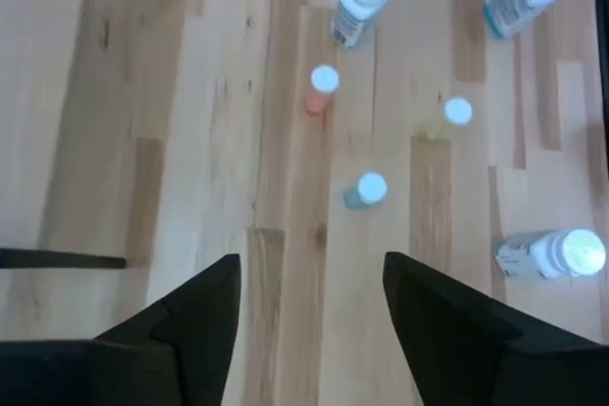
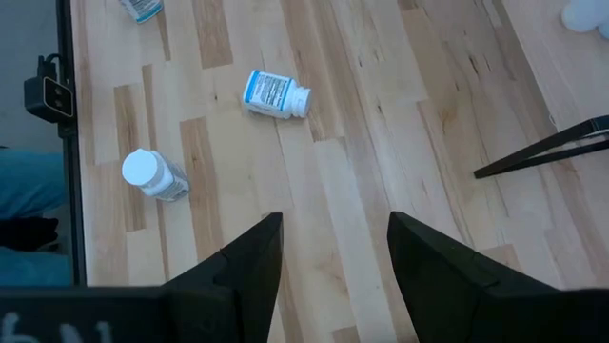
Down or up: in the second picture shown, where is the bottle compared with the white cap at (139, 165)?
up

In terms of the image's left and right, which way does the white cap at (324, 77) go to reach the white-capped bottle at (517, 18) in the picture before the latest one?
right

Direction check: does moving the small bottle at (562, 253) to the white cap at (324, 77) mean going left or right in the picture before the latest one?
left

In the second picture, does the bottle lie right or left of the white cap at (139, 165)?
right

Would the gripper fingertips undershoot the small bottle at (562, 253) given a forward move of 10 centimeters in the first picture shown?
yes

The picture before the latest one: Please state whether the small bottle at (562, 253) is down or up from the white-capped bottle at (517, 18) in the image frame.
down

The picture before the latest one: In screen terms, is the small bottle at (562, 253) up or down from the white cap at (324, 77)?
down

